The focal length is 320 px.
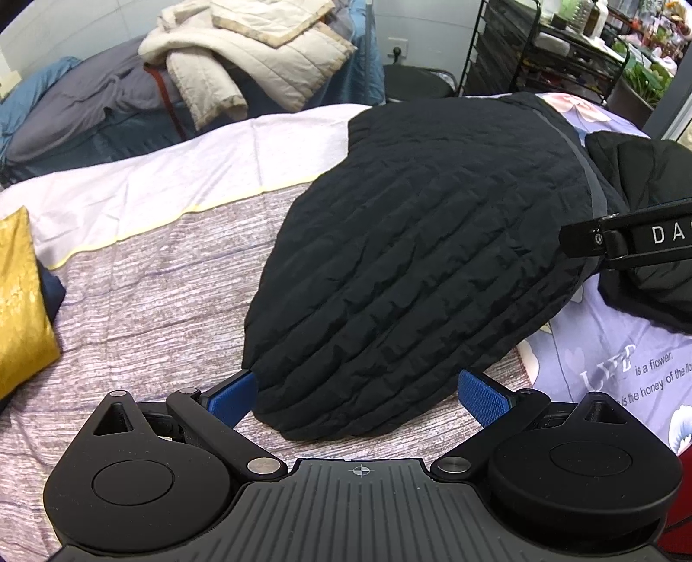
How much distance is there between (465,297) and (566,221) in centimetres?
10.0

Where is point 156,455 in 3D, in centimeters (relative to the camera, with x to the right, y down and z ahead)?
(-4.6, 3.7, 5.5)

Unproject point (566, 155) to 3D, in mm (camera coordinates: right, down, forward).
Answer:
(193, -125, 233)

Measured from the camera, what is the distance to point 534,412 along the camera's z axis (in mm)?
80

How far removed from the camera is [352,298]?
22.3 cm

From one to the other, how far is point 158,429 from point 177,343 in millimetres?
279

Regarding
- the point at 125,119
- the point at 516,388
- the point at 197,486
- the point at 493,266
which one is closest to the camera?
the point at 197,486

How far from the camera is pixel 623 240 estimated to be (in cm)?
8.1

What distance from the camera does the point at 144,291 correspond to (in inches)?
13.56

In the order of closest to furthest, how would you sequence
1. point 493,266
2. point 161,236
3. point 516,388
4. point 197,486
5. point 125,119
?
point 197,486
point 493,266
point 516,388
point 161,236
point 125,119

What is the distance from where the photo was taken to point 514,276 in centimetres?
21.0

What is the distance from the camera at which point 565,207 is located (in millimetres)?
202

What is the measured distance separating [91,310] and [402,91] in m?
0.989

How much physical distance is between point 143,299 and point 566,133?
0.624 meters

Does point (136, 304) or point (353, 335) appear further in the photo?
point (136, 304)

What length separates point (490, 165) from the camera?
22.9cm

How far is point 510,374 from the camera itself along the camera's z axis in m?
0.311

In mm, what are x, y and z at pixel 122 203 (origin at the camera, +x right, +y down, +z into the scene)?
(-378, -139, 401)

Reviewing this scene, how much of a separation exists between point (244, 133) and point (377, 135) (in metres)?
0.255

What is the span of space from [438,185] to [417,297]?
8.6 cm

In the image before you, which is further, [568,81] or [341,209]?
[568,81]

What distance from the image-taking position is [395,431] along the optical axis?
0.916 feet

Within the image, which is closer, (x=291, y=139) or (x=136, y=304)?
(x=136, y=304)
